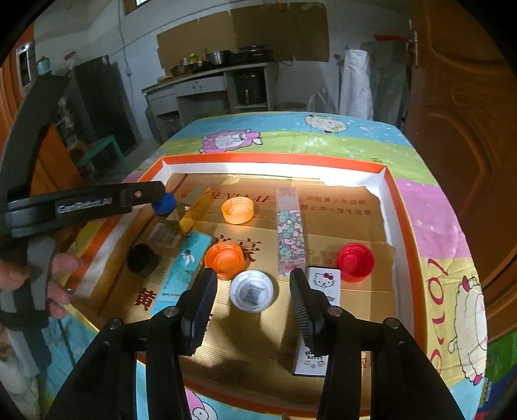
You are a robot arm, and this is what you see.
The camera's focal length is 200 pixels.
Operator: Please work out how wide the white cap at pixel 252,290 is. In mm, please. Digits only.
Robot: 31
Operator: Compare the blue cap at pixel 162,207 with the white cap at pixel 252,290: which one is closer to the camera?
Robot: white cap
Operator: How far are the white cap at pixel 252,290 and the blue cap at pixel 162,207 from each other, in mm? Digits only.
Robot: 140
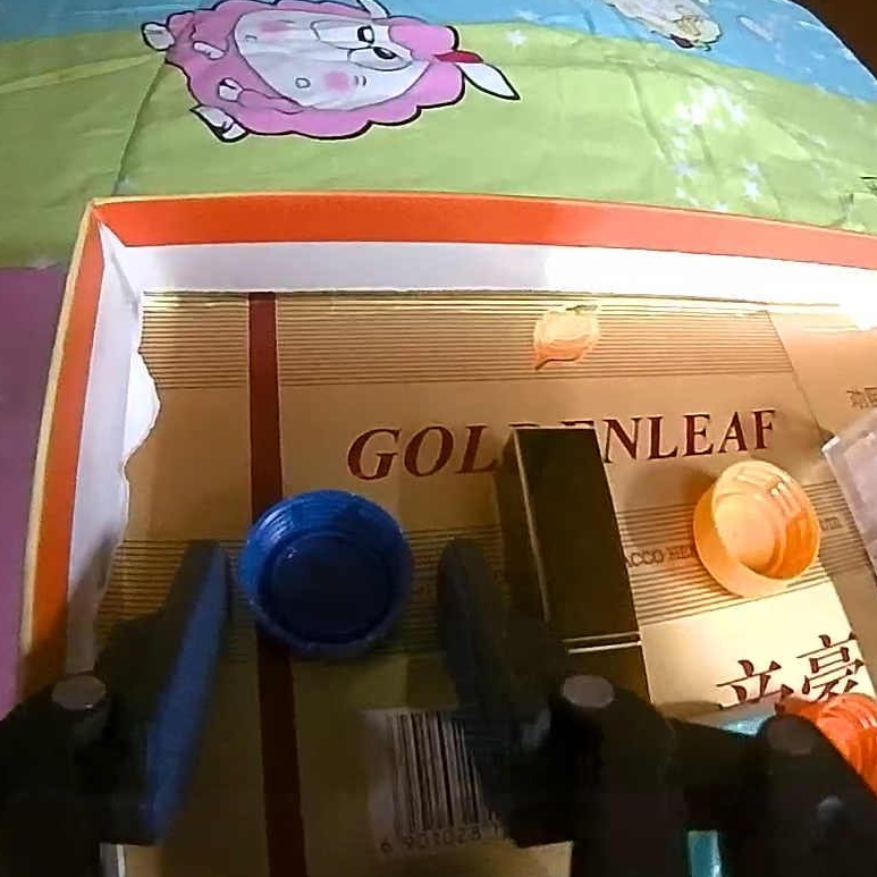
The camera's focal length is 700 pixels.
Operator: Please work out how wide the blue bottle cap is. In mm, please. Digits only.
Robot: 30
